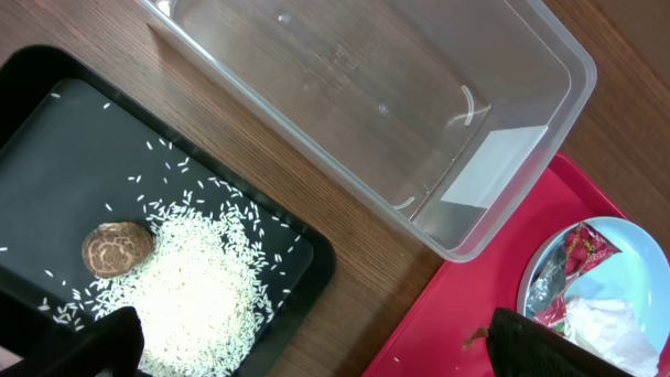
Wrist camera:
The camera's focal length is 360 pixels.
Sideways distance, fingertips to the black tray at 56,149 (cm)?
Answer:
left by 20.3 cm
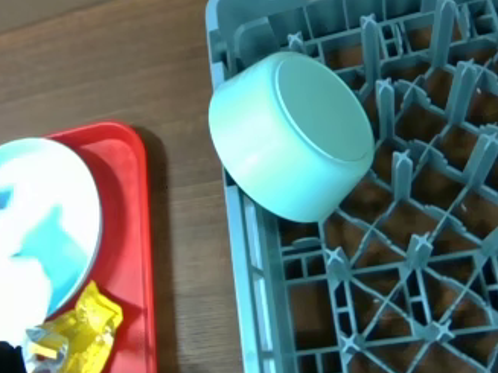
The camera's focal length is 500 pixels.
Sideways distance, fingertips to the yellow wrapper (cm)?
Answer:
left by 14.1 cm
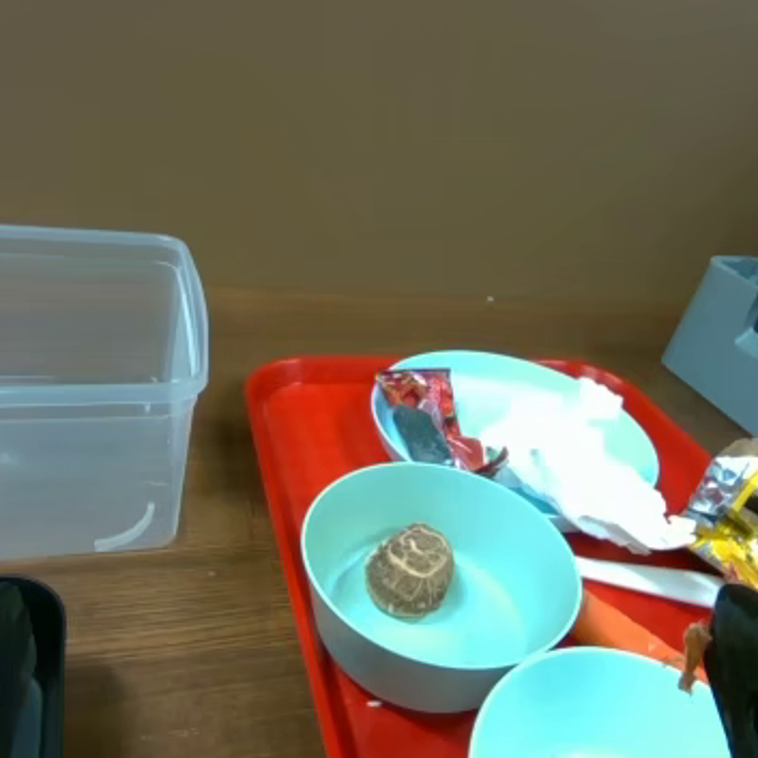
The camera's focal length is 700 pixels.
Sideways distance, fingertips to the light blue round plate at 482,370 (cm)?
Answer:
right by 7.9 cm
